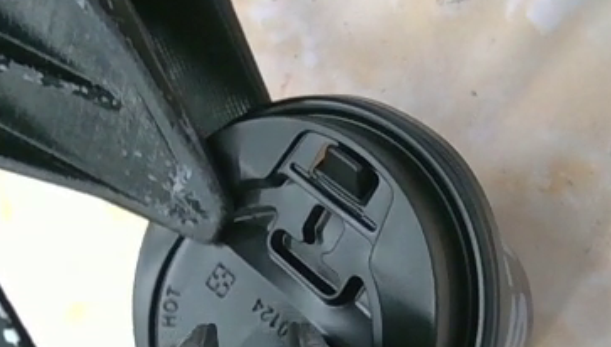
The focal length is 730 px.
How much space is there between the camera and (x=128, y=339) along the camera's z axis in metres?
0.30

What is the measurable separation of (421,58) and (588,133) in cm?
6.3

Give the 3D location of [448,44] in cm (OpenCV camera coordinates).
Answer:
(4.8, -4.3, 25.4)

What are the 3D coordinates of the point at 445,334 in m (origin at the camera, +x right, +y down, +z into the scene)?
(0.026, 0.030, 0.134)

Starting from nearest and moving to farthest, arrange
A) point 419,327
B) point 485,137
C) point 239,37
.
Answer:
point 419,327, point 239,37, point 485,137

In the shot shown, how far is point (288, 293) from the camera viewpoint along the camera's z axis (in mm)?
152

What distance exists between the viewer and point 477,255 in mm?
143

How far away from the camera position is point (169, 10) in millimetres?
181

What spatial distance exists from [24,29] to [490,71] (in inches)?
5.97

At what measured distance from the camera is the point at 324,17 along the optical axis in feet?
0.93

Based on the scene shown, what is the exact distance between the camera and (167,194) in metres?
0.16

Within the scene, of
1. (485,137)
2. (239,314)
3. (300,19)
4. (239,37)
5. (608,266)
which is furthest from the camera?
(300,19)

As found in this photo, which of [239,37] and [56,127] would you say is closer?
[56,127]

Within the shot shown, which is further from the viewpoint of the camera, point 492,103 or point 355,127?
point 492,103

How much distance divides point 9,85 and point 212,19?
0.05 m

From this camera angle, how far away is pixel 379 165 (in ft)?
0.48

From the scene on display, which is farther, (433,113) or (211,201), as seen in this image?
(433,113)

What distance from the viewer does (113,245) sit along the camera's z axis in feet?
1.04

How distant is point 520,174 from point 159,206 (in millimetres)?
124

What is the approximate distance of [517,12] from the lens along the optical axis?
0.24 m

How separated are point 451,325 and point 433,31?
0.14 meters

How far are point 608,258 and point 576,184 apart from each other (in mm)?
24

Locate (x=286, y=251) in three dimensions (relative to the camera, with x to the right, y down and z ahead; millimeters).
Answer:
(-4, 17, 156)
